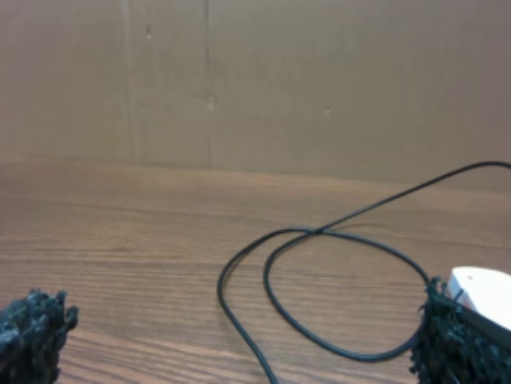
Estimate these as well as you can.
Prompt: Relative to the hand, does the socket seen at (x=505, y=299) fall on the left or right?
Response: right

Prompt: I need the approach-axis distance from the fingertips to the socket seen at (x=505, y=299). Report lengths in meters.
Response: 0.152

